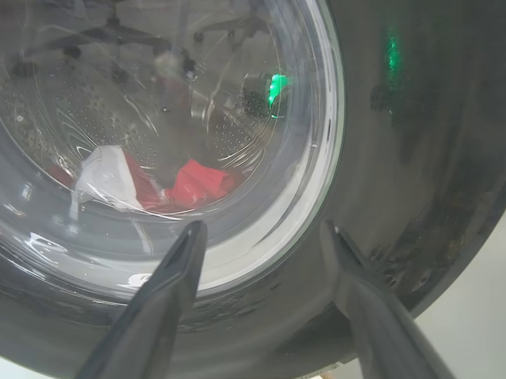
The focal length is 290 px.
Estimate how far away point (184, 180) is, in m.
0.353
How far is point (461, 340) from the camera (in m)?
0.686
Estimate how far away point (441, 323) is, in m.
0.727
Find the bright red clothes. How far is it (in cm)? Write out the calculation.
Position in the image: (195, 183)
Edge pixels: (193, 207), (208, 167)
Size in the image = sqrt((208 - 193)^2 + (207 - 167)^2) = 43 px
Real size: about 5.2 cm
Distance from the camera = focal length * real size / size in the image = 290 * 5.2 / 43 = 35.1 cm
